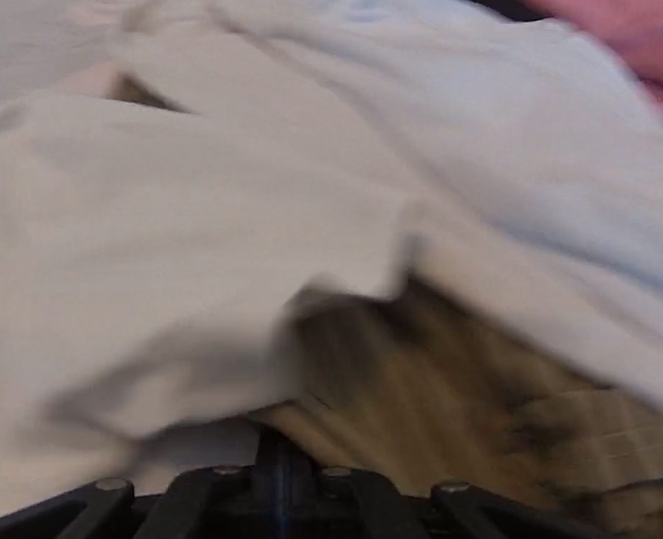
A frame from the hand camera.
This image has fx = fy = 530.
Could you estimate how far point (331, 25) is from the camera, in centimetres?
23.0
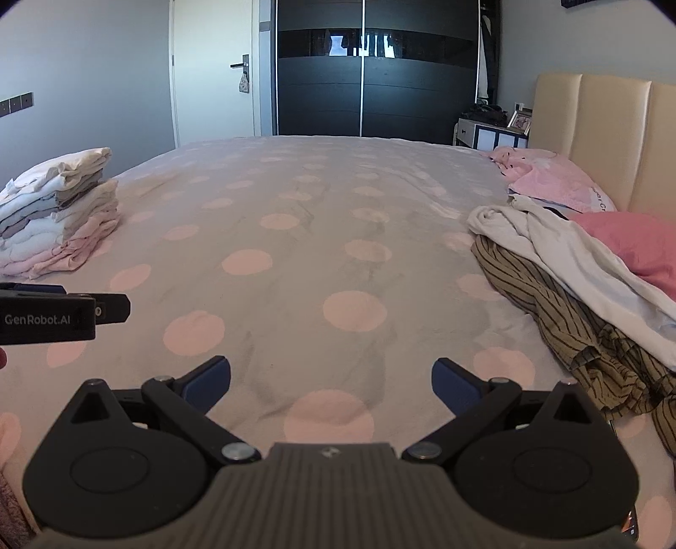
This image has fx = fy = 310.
Could you estimate how far point (412, 428) is from the camera, in centimetres?
23.5
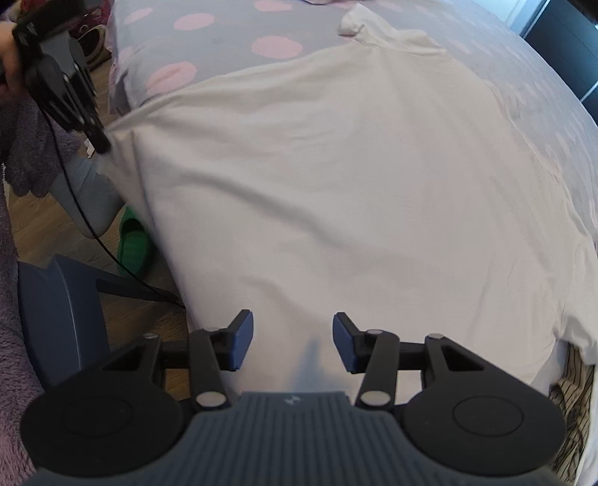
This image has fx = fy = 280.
Could you estimate how far point (272, 18) is from the camera, in centimetres?
35.0
